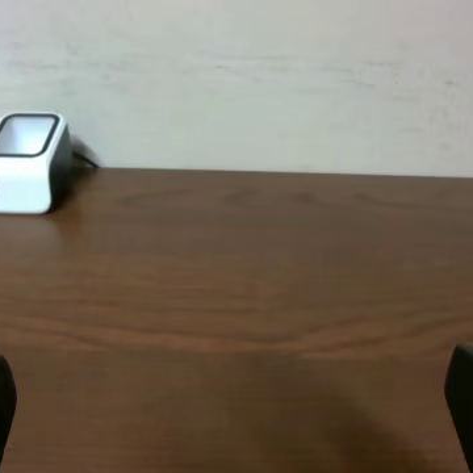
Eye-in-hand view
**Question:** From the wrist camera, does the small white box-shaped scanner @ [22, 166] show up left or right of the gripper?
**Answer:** Left.

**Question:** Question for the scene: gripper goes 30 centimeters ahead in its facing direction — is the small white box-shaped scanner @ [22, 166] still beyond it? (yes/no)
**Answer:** Yes.

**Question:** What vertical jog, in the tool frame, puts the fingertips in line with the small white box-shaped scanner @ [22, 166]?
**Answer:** Down: 5.4 centimeters.

